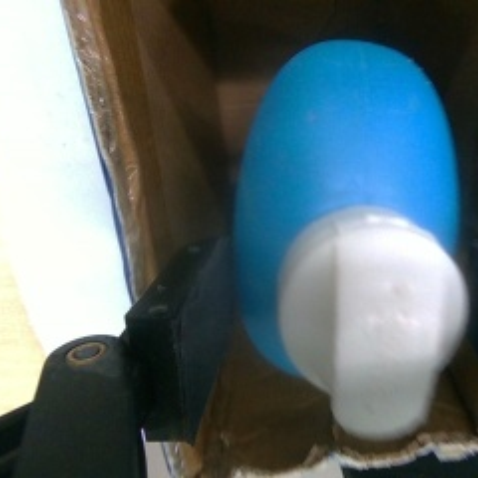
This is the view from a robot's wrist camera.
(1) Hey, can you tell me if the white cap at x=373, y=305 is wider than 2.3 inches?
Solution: No
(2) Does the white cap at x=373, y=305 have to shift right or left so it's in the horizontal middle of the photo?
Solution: left
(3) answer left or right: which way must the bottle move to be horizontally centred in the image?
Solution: left
